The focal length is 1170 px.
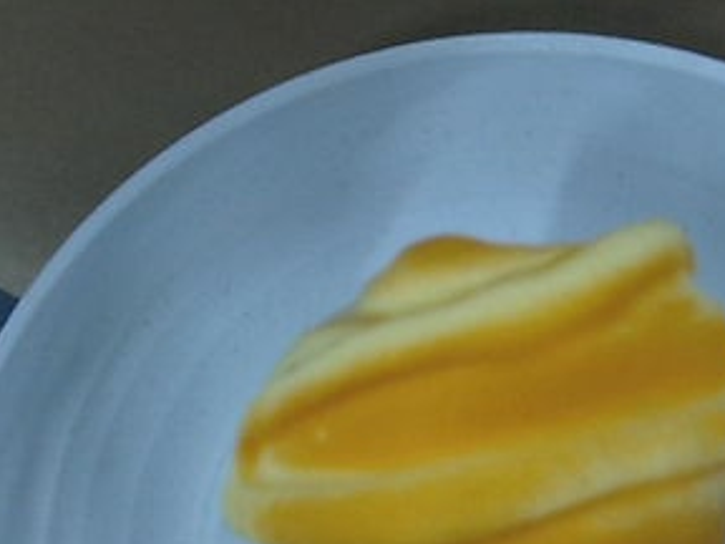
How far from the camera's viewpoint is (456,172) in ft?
0.666

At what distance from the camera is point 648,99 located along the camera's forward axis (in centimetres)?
18.6

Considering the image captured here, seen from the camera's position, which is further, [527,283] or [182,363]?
[182,363]

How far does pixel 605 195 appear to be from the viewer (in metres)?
0.203

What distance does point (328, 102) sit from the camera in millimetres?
186

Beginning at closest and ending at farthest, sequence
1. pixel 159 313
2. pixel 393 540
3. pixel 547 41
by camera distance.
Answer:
1. pixel 393 540
2. pixel 547 41
3. pixel 159 313

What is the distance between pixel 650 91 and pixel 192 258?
0.263 ft

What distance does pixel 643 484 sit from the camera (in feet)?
0.404

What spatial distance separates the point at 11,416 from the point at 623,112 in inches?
4.40

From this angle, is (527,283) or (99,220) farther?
(99,220)

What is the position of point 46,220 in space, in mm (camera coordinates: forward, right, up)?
(216, -57, 9)

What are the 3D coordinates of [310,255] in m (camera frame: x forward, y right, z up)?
(0.207, -0.009, 0.003)

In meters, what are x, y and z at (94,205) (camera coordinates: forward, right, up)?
(0.216, -0.048, 0.012)

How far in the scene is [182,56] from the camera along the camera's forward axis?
211 millimetres

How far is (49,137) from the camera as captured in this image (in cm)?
21.4

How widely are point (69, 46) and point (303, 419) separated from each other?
0.109 meters

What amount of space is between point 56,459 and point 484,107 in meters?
0.093

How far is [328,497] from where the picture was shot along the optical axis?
4.94 inches

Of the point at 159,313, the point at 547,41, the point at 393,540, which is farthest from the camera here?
the point at 159,313

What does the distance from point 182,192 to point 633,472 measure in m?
0.095

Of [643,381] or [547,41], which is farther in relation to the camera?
[547,41]

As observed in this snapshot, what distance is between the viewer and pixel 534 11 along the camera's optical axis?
0.674 feet

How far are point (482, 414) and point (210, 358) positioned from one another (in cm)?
9.2
